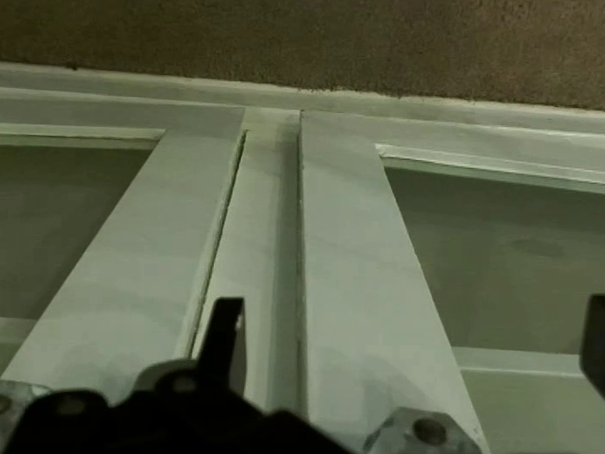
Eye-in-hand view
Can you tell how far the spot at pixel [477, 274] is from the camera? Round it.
62 centimetres

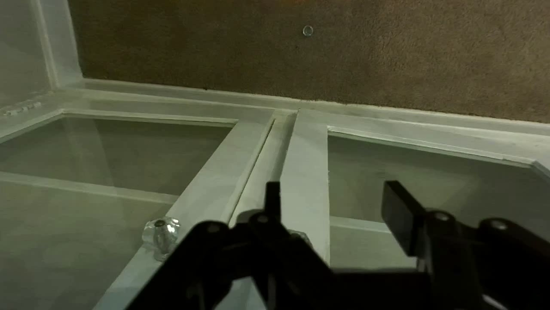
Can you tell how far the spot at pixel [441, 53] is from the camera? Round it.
66 centimetres

